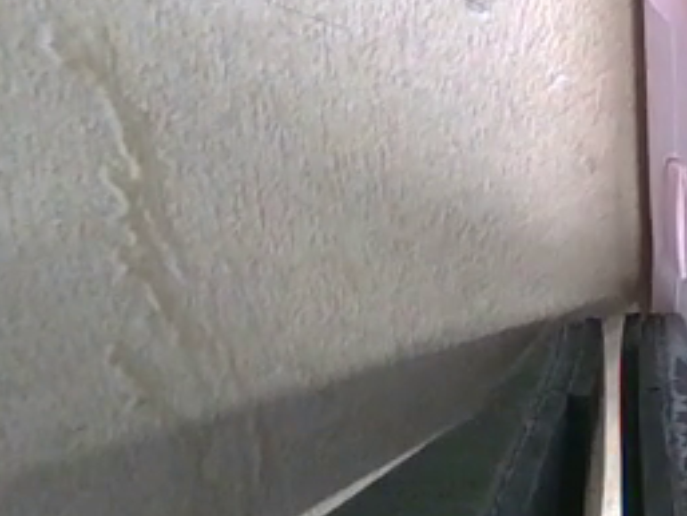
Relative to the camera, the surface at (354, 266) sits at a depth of 12.5 centimetres.
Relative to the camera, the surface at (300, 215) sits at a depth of 11.8 centimetres.
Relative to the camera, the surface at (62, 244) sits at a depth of 10.7 centimetres.
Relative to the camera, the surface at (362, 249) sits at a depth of 12.4 centimetres.
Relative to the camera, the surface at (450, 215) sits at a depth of 12.7 centimetres.
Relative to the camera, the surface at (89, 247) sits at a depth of 10.9 centimetres.
